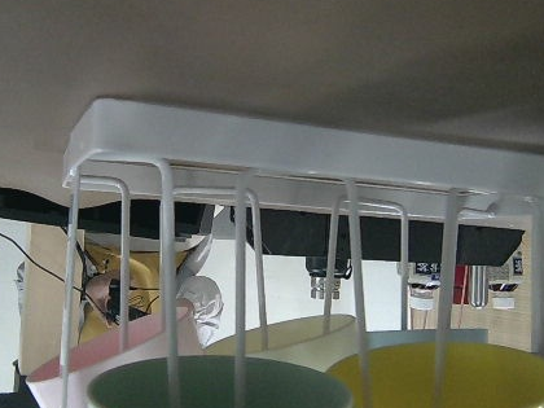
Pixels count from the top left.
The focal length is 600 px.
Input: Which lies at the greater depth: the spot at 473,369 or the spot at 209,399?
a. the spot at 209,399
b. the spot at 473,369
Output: b.
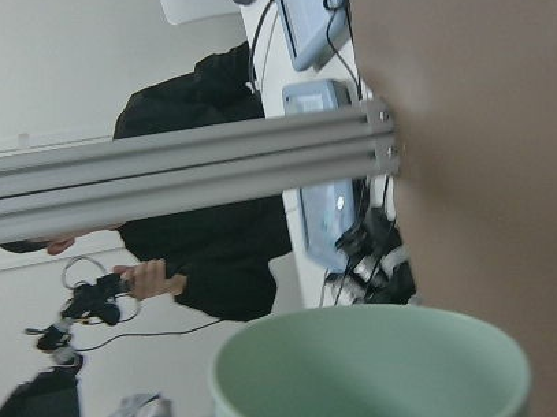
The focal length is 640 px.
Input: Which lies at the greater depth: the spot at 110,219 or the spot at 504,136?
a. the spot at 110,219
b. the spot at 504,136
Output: a.
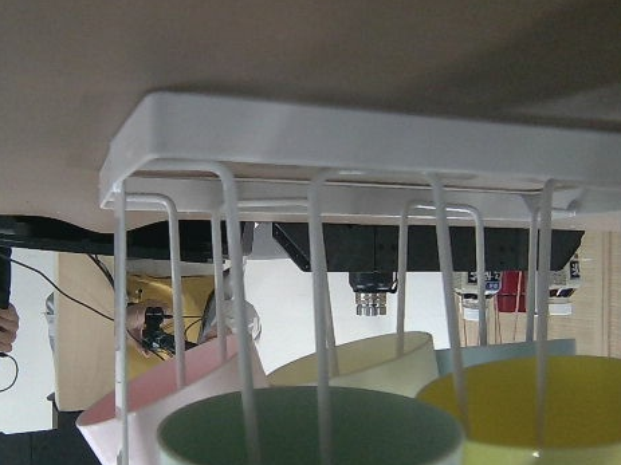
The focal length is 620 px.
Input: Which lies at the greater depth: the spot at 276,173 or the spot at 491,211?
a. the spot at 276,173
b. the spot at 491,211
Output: b.
